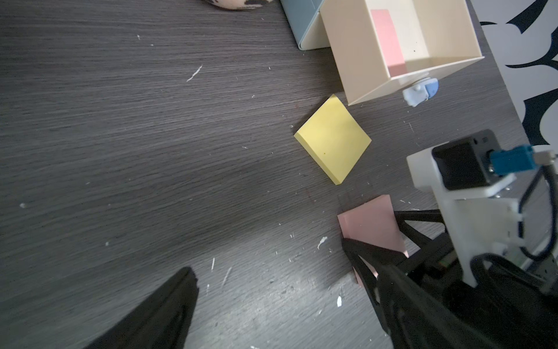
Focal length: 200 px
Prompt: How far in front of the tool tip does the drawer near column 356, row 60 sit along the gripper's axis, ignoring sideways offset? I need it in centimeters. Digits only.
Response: 13.9

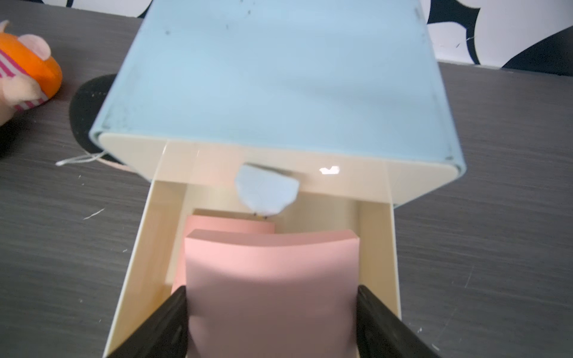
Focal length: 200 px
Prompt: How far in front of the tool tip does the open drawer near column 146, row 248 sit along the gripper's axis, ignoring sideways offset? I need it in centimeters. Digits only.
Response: 3.6

